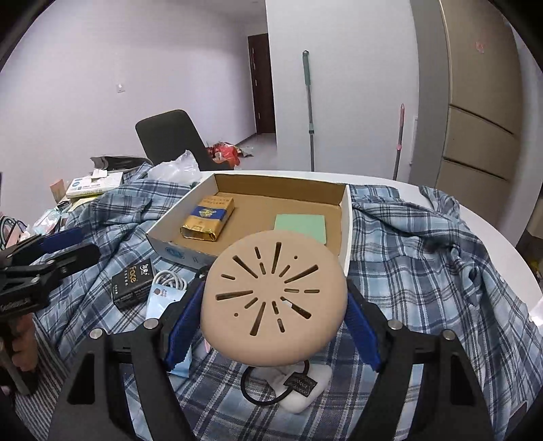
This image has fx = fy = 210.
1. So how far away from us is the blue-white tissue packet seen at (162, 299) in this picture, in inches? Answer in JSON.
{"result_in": 6.3}
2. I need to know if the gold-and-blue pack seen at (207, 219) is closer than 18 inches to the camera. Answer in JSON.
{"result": true}
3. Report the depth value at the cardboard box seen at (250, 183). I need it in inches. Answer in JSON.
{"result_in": 14.1}
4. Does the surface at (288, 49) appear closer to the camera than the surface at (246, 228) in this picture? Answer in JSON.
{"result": false}
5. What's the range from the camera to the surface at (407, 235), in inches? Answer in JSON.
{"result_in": 10.2}
